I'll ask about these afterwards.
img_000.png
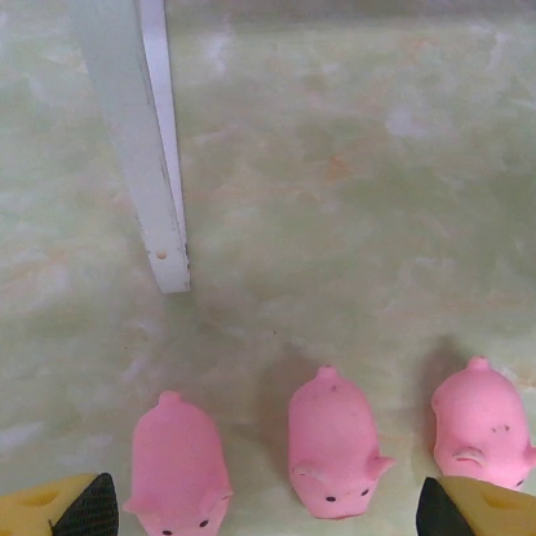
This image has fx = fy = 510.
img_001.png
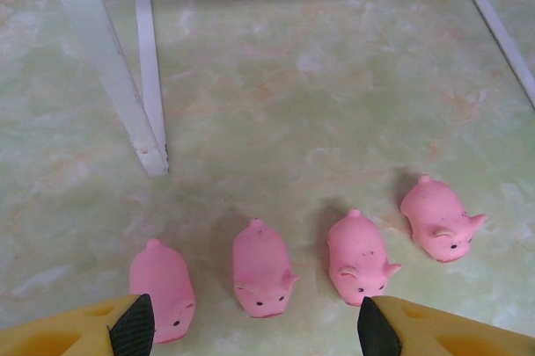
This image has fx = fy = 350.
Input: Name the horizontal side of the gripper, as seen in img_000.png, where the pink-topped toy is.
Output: left
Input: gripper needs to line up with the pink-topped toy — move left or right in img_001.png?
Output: right
